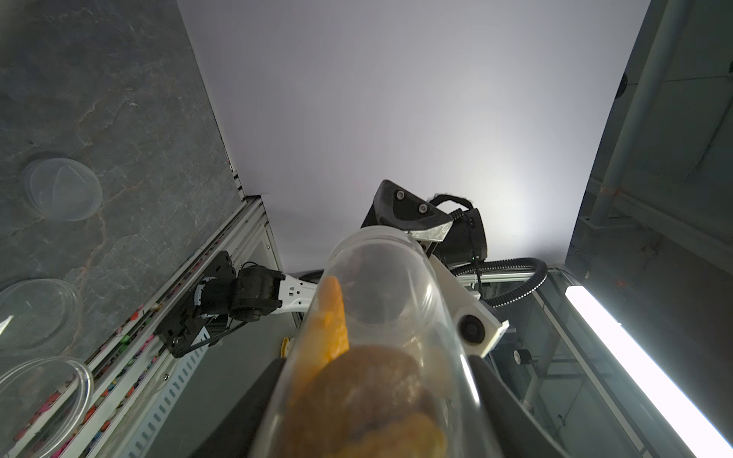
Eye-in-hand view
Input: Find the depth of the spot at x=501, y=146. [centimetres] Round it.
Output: 64 centimetres
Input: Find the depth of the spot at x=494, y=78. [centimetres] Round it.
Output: 58 centimetres
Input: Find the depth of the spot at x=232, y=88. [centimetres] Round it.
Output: 58 centimetres
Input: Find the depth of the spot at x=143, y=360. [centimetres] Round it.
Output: 37 centimetres
